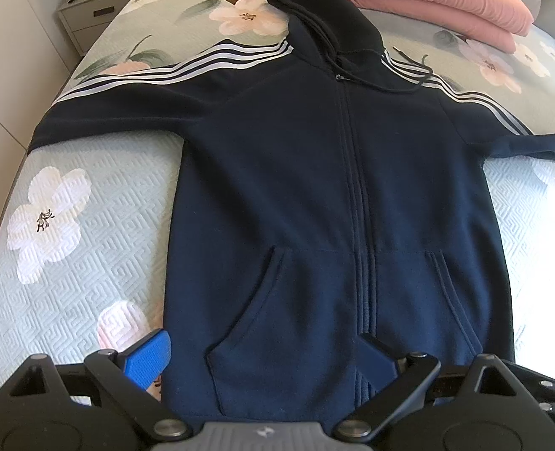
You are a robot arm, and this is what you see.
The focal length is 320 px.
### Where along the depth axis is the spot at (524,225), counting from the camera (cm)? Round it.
Roughly 42 centimetres.

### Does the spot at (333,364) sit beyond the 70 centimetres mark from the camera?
no

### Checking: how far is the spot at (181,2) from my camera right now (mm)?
The depth is 649 millimetres.

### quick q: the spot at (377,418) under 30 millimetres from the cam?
no

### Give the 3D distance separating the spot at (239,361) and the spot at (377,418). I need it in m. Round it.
~0.30 metres

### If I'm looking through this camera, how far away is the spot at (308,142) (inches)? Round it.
Depth: 18 inches.

